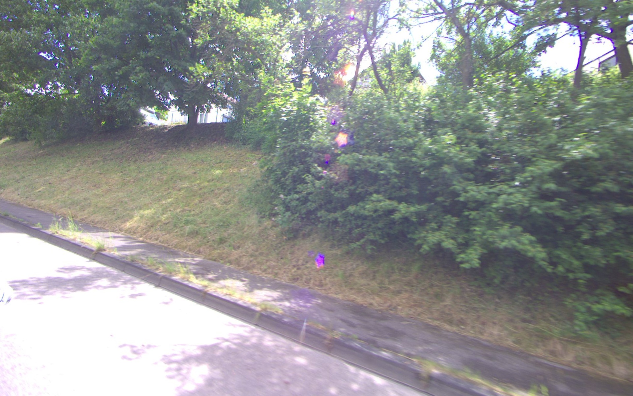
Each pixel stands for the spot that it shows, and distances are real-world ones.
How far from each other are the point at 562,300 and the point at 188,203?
8.58 meters

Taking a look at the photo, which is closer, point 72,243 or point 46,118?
point 72,243

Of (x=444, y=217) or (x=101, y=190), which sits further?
(x=101, y=190)

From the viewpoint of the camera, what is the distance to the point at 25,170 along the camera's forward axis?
16.9 m

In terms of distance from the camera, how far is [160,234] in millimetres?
7865

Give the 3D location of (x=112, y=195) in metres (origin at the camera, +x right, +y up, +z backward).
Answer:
(-6.85, 0.35, -10.84)

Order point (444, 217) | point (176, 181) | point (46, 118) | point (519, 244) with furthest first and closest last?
1. point (46, 118)
2. point (176, 181)
3. point (444, 217)
4. point (519, 244)

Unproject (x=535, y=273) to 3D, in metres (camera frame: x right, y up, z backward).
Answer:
(3.23, -0.95, -4.83)

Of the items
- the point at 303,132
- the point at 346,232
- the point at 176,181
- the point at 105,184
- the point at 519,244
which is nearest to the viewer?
the point at 519,244

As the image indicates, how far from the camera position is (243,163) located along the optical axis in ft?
41.9

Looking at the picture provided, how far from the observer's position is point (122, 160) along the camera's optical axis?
1610 cm

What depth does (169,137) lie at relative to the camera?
743 inches

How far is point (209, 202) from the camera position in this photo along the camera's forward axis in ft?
29.6

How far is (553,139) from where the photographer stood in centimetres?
410

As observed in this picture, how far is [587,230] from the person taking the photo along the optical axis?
431cm

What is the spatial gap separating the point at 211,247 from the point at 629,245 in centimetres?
678

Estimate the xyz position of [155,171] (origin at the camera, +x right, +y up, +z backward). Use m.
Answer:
(-6.44, 1.34, -12.91)

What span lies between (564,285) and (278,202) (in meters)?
5.48

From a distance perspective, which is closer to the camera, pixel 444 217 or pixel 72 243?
pixel 444 217

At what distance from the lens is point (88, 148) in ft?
67.4

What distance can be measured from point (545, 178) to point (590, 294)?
6.16 feet

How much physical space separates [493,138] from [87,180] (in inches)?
567

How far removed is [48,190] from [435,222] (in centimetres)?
1421
